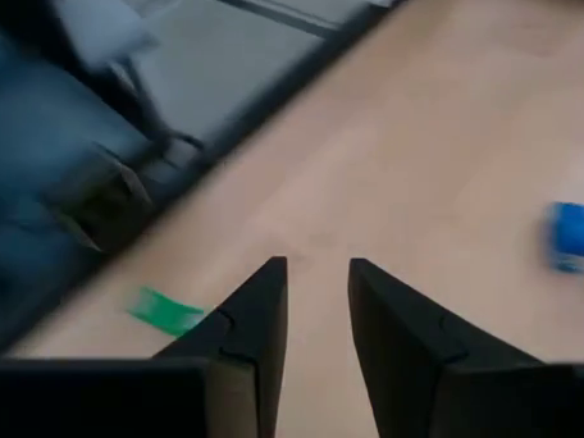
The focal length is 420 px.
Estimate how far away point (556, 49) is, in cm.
34.7
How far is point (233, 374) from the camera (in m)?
0.044
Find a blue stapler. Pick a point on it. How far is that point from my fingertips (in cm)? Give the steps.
Where the fingertips would meet: at (323, 278), depth: about 10.9 cm
Blue stapler: at (576, 235), depth: about 21.9 cm
Forward = object depth - fingertip depth = 21.9 - 10.9 = 11.0 cm
Right of the fingertips: about 14.6 cm
Down from the fingertips: about -0.4 cm
Total distance = sqrt(forward^2 + right^2 + down^2) = sqrt(11.0^2 + 14.6^2 + (-0.4)^2) = 18.3 cm
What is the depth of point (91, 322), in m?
0.230
